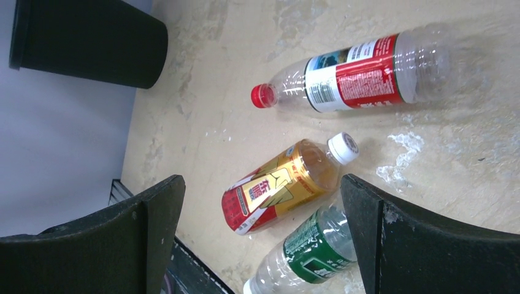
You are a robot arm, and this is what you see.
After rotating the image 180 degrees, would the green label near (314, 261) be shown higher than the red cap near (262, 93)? yes
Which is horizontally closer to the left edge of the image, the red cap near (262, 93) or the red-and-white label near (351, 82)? the red cap
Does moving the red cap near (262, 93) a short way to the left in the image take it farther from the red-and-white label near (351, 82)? yes
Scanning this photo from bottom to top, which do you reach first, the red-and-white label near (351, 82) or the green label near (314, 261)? the green label
